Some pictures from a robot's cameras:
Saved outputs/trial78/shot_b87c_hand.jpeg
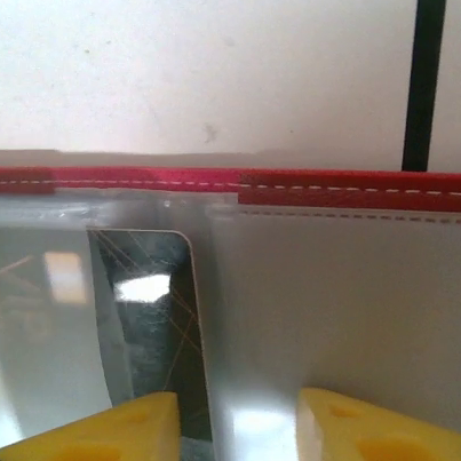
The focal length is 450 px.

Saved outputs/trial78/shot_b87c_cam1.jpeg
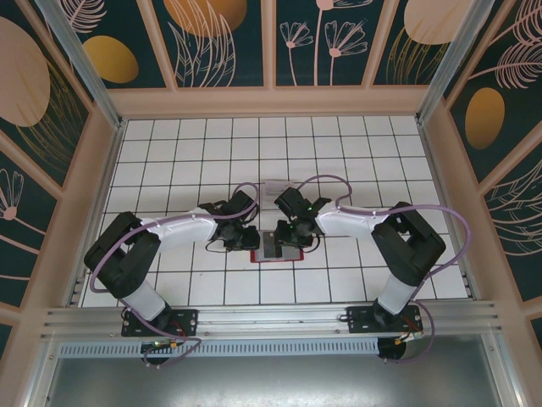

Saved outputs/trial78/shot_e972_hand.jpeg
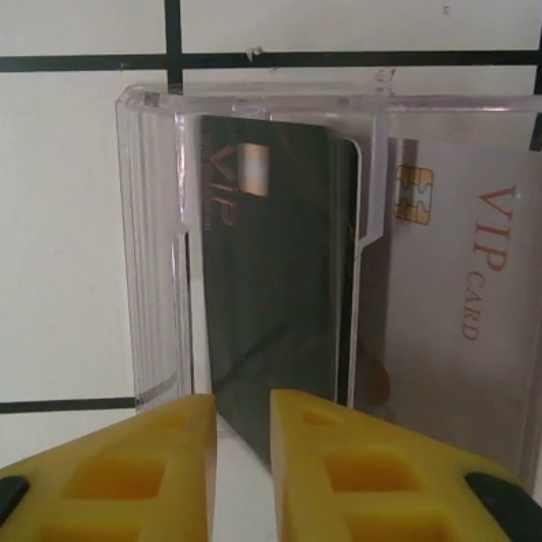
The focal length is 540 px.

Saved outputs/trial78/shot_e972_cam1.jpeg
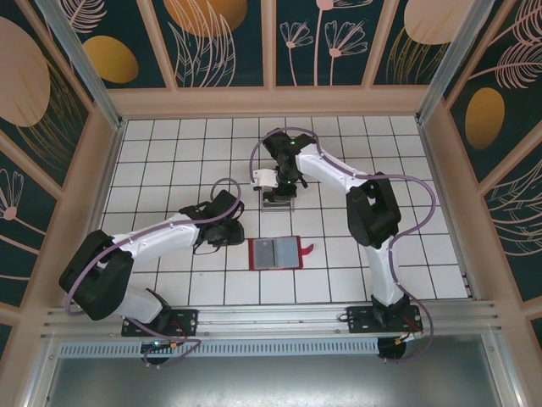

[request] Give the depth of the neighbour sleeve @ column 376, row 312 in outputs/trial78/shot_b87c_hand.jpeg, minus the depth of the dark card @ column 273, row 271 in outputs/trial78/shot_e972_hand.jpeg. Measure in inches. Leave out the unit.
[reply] -1.3
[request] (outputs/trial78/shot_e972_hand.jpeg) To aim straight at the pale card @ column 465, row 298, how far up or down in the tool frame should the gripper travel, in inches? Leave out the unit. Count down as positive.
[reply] -0.5
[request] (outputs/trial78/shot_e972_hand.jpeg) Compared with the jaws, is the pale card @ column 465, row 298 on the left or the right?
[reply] right
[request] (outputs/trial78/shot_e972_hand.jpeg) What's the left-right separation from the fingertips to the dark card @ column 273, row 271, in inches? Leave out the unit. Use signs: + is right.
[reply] 0.3
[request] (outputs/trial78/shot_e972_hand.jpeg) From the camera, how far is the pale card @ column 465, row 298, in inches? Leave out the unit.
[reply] 4.0
